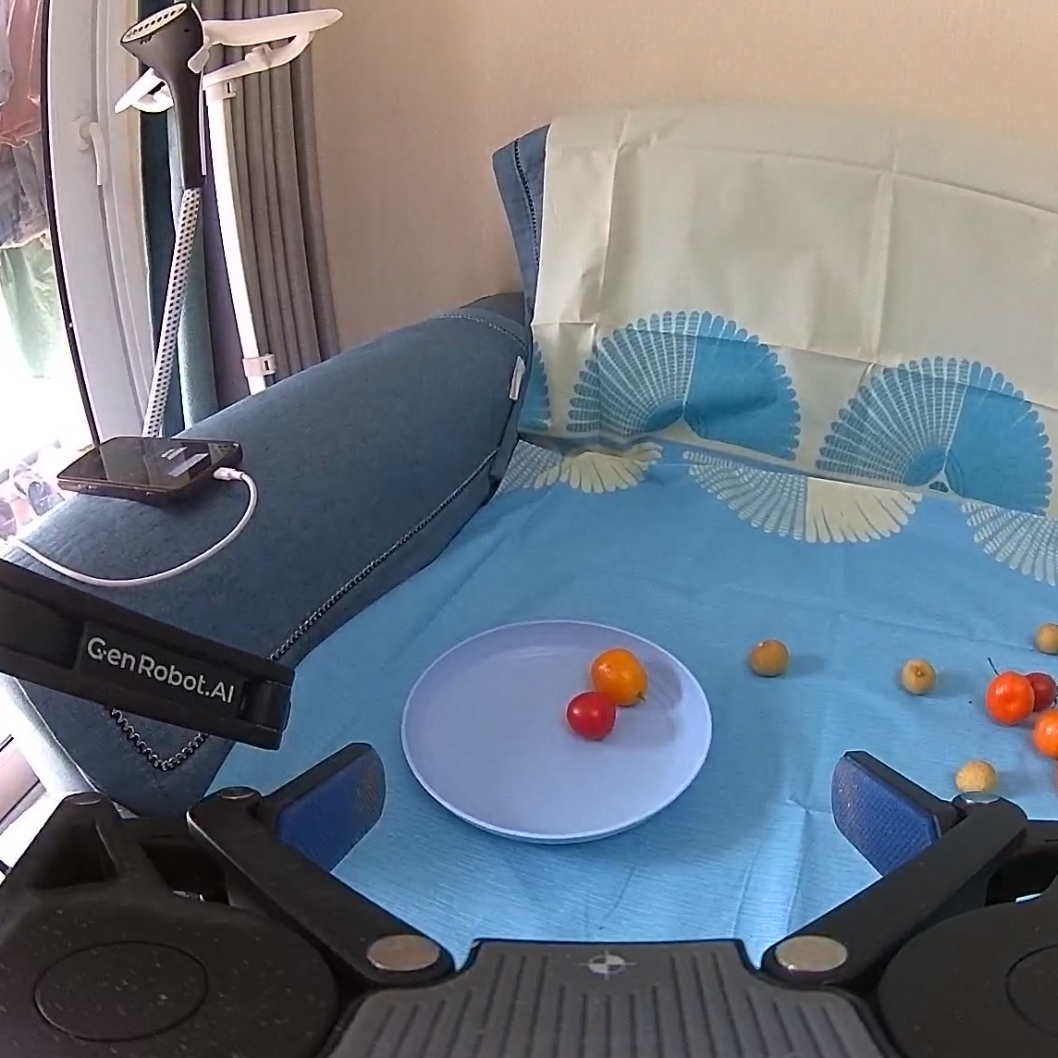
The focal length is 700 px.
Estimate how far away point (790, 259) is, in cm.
64.4
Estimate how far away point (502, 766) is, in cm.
41.2
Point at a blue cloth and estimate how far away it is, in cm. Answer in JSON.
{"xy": [803, 859], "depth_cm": 35.7}
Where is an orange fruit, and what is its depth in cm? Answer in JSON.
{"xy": [620, 676], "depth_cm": 45.6}
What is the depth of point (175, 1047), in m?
0.04
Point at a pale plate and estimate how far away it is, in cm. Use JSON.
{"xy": [488, 757], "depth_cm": 41.7}
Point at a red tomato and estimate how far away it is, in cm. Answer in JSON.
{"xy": [592, 716], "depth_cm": 43.2}
